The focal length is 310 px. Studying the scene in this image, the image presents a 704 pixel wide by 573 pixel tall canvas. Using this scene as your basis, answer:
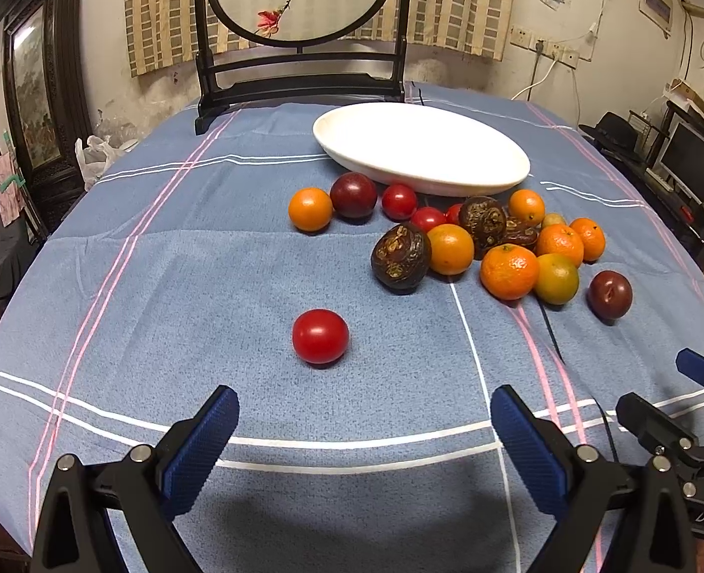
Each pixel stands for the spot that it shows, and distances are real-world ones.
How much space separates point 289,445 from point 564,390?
157mm

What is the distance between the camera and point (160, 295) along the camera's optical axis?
20.0 cm

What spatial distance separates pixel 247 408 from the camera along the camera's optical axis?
151mm

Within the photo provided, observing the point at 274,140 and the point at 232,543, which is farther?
the point at 274,140

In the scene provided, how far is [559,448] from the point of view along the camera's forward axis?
0.060 metres

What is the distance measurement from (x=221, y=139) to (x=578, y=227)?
45.9 cm

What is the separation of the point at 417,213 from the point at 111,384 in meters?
0.259

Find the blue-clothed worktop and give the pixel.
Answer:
[167,273]

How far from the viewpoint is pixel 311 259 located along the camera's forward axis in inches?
8.92

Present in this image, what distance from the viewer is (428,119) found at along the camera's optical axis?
400mm

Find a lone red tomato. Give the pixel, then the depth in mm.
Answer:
(320, 336), 156 mm

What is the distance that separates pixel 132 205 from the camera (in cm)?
28.2

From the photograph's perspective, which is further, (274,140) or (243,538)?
(274,140)

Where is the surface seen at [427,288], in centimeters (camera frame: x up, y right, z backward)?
(-0.1, 5.2, -20.9)

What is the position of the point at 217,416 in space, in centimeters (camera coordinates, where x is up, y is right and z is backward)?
(-4.2, -4.5, -8.8)

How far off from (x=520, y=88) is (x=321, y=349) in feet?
4.523

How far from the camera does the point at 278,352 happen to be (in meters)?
0.175

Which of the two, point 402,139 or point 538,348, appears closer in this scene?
point 538,348

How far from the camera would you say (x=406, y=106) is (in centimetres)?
40.4
